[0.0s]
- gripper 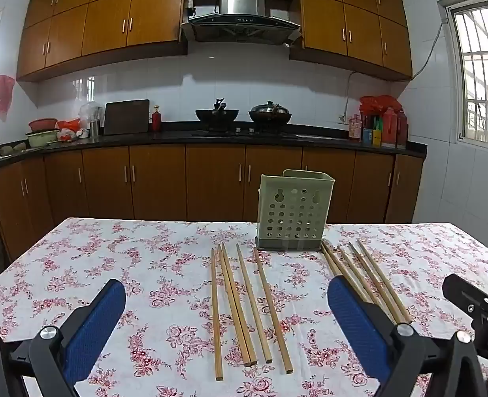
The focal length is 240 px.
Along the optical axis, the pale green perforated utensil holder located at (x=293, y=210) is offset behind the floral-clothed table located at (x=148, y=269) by 7 cm.
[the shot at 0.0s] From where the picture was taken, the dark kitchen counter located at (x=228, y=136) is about 150 cm away.
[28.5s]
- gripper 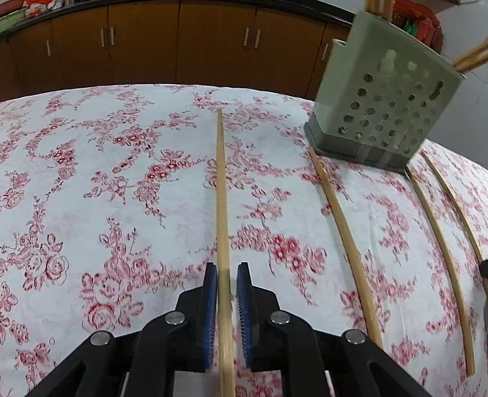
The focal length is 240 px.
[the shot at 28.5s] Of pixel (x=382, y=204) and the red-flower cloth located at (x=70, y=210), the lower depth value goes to the red-flower cloth located at (x=70, y=210).
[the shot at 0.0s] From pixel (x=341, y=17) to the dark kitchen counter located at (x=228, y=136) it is 142 cm.
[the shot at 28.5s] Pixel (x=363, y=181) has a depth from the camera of 21 cm.
